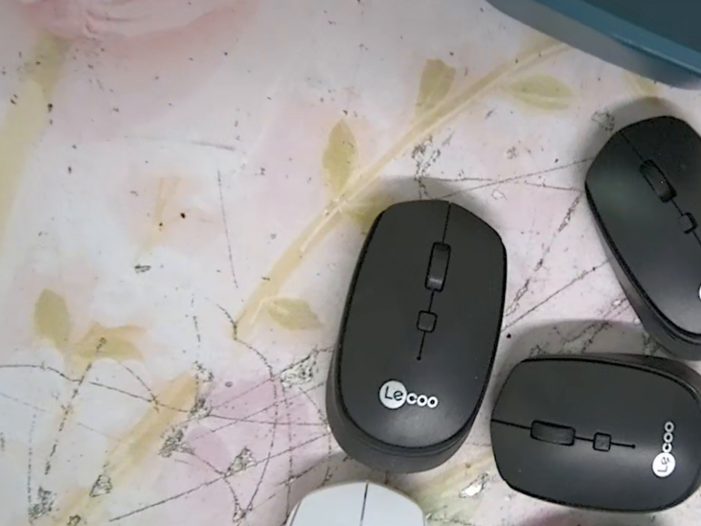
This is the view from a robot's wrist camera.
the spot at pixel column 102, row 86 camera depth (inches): 10.4
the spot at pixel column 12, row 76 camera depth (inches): 10.5
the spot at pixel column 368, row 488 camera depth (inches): 10.0
